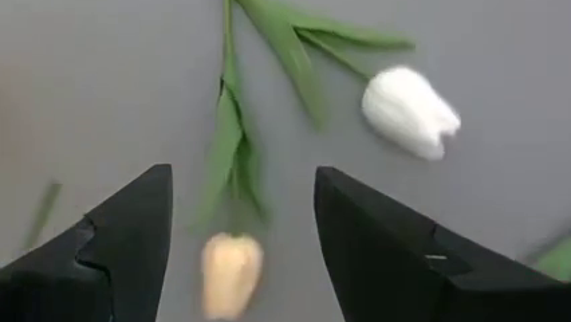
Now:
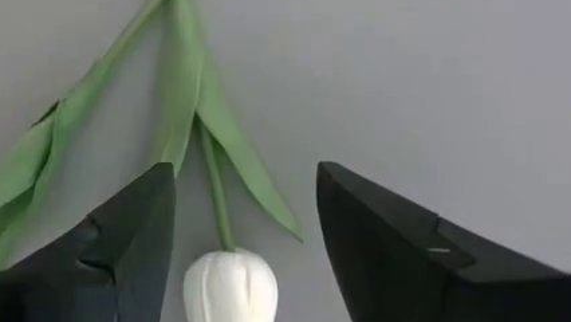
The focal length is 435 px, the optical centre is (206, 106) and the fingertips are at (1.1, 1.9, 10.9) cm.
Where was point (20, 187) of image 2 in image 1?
[237, 135]
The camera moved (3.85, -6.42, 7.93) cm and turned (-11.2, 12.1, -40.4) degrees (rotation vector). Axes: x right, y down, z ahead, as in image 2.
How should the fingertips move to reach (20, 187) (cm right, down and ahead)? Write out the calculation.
Same point in image 1: (237, 135)
Lens distortion: small
Corrected for the turn = (237, 135) rotated by (11.2, -12.1, 40.4) degrees = (154, 38)
Disparity in y = 38 - 187 = -149 px
Pixels from centre = 38 - 106 = -68 px
Depth = (focal length * move down - pixels from centre * move ahead) / disparity = (435 * (-6.42) - (-68) * 7.93) / (-149) = (-2792.7 - (-539.24)) / (-149) = -2253.46 / (-149) = 15.1 cm
Right of the camera = (x - centre x) * depth / focal length = (20 - 206) * 15.1 / 435 = -6.5 cm
Down from the camera = (y - centre y) * depth / focal length = (187 - 106) * 15.1 / 435 = 2.8 cm
Offset = (right, down, depth) - fingertips = (-6.5, 2.8, 15.1) - (1.1, 1.9, 10.9) = (-7.6, 0.9, 4.2) cm
If I closed now, would that point be between the fingertips? no
